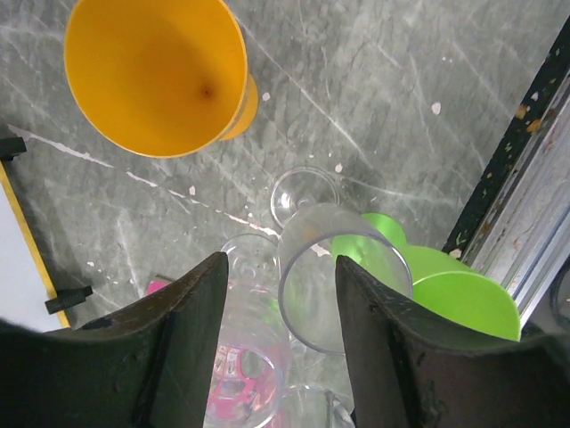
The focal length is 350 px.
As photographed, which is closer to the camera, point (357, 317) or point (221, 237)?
point (357, 317)

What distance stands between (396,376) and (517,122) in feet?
1.210

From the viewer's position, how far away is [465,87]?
0.323 meters

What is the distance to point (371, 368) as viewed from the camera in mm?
81

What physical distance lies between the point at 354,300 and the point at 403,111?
0.270 meters

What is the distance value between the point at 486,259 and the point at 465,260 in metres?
0.020

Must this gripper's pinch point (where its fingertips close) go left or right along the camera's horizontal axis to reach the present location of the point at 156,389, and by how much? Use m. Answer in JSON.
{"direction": "left", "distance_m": 0.026}

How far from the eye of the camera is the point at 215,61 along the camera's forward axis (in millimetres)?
235

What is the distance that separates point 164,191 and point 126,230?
0.183 feet

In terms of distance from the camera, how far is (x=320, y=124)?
0.326 metres

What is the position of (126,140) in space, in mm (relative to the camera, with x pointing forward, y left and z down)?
(171, 78, -37)

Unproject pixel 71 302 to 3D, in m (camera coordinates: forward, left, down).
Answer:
(0.324, 0.199, 0.081)

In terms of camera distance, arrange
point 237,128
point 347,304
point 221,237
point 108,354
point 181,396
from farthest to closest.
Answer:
point 221,237
point 237,128
point 347,304
point 181,396
point 108,354

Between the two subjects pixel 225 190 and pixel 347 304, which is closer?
pixel 347 304

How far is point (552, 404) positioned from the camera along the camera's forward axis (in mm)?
31

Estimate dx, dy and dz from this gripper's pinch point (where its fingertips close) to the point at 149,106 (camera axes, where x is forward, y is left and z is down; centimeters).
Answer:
(6.2, 8.3, -8.5)

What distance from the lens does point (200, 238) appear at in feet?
1.135

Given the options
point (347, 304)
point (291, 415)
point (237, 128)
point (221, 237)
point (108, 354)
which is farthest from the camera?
point (291, 415)

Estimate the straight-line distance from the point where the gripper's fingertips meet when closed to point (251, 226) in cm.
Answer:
19.9

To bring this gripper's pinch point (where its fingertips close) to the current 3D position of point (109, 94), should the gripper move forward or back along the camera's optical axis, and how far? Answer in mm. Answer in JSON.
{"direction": "forward", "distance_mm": 30}

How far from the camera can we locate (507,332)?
0.639ft

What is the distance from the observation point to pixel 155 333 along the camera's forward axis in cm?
6.8

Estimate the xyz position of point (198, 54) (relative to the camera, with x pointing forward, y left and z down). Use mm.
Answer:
(232, 58, -108)

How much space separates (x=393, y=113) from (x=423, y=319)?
283mm

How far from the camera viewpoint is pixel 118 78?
18.6 centimetres

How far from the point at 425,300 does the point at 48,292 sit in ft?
1.068
